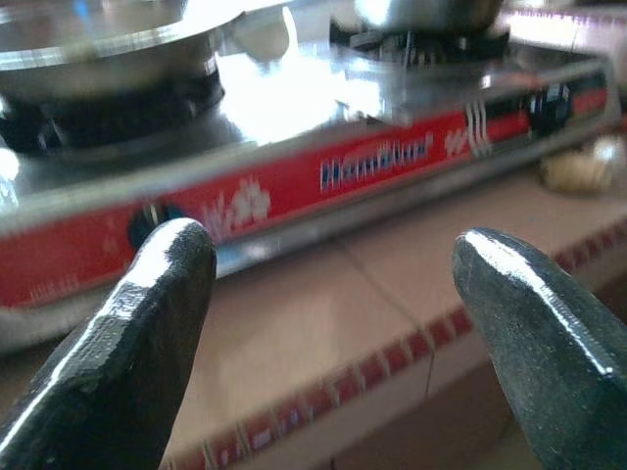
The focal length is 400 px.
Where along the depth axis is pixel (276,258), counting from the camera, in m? Its depth is about 0.339 meters.
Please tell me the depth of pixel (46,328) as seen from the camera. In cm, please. Close to 25.9 centimeters.
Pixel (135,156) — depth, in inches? Estimated at 11.6 inches.
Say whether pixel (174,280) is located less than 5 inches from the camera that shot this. Yes.
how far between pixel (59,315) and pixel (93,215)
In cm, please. About 7.1 centimeters, straight-line.
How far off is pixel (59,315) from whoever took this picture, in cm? Maybe 25.9 centimeters.
